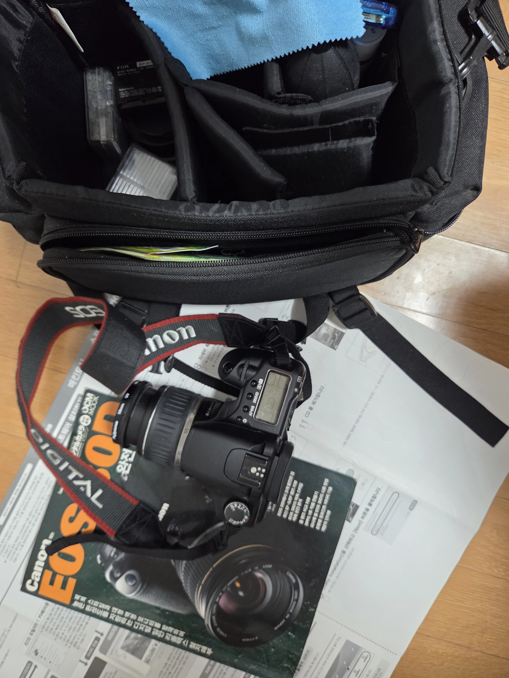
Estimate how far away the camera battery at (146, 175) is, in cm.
37.0
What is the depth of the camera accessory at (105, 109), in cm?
37.3
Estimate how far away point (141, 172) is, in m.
0.358
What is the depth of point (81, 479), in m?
0.370
